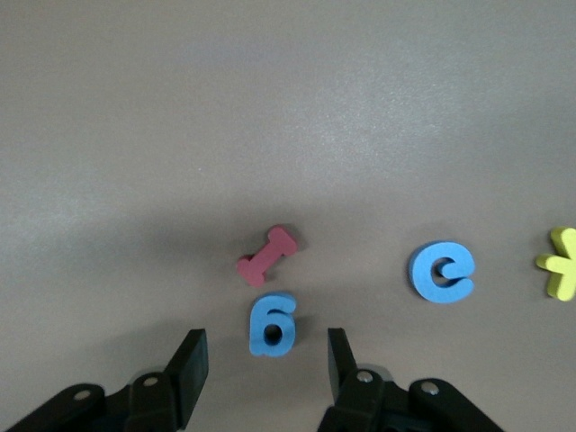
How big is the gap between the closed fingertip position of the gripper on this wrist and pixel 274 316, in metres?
0.02

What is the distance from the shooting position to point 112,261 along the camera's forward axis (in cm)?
18.4

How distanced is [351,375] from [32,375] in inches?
7.26

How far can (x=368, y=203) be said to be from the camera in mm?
177

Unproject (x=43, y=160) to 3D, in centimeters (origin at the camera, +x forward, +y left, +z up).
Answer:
(17.9, 12.8, 3.0)

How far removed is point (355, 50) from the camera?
169mm

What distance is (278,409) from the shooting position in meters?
0.19

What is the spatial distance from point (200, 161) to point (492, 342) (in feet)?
0.59

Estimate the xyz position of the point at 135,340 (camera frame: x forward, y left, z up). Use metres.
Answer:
(0.189, 0.084, -0.067)

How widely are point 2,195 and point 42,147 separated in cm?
3.5

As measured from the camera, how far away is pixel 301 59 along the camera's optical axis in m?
0.17

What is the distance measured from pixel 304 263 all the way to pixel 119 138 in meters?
0.12

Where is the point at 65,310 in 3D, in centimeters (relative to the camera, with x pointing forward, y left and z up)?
(18.8, 12.2, -5.0)

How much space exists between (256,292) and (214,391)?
6.1 cm

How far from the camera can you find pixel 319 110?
173 millimetres

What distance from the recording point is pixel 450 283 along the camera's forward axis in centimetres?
17.8

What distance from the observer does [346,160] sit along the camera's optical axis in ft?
0.57

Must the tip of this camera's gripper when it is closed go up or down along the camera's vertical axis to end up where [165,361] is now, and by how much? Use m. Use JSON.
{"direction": "down", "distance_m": 0.019}

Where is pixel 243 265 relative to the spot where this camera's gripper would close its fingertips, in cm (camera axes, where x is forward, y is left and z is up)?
(1.2, 1.3, 3.6)

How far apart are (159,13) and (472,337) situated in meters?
0.23

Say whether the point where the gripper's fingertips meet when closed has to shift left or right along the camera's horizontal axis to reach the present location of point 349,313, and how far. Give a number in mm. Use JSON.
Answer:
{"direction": "right", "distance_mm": 42}

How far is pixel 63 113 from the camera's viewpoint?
17.6 cm
